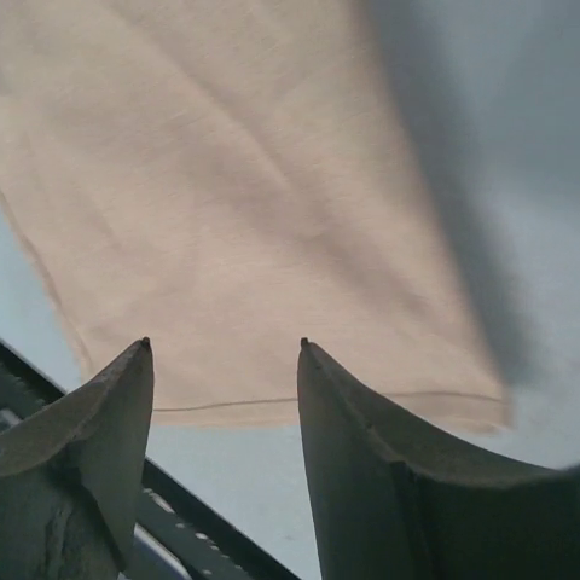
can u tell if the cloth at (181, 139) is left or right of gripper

Left.

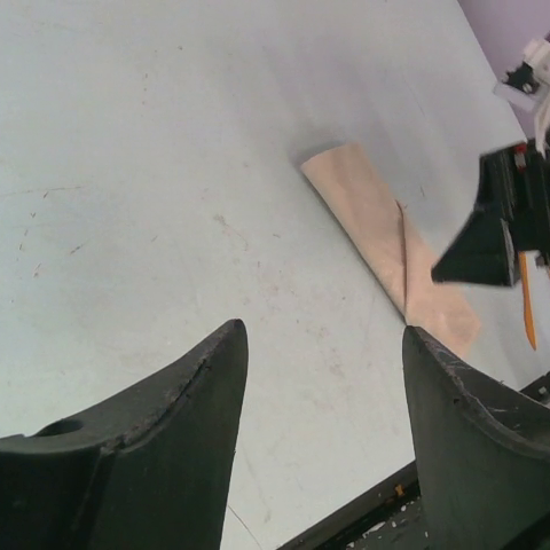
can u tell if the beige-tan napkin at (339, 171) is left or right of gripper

Right.

